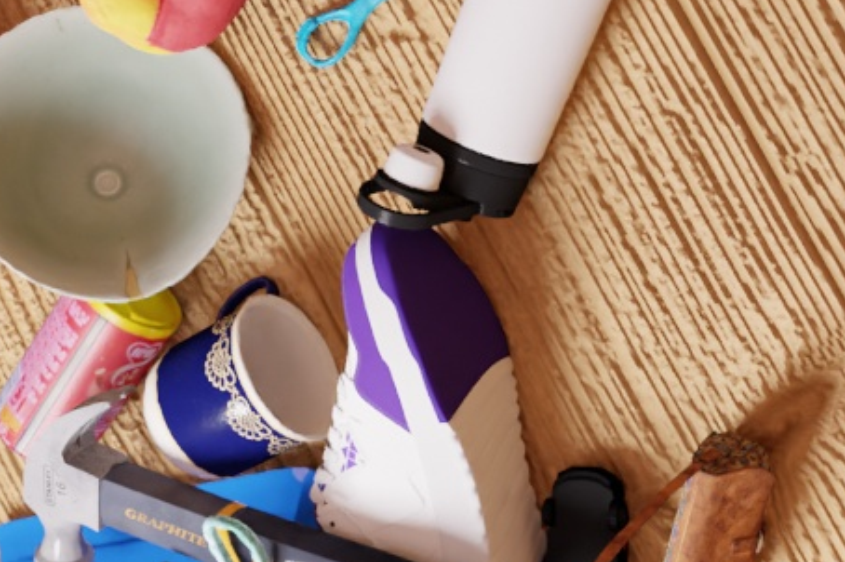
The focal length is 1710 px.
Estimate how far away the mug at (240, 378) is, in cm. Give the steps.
Opposite edges: (167, 461), (316, 327)
Physical size ~ 11.2 cm
Size in pixels = sqrt((316 - 167)**2 + (461 - 327)**2) = 200 px
Distance from the camera = focal length * physical size / size in pixels = 1710 * 11.2 / 200 = 95.8 cm
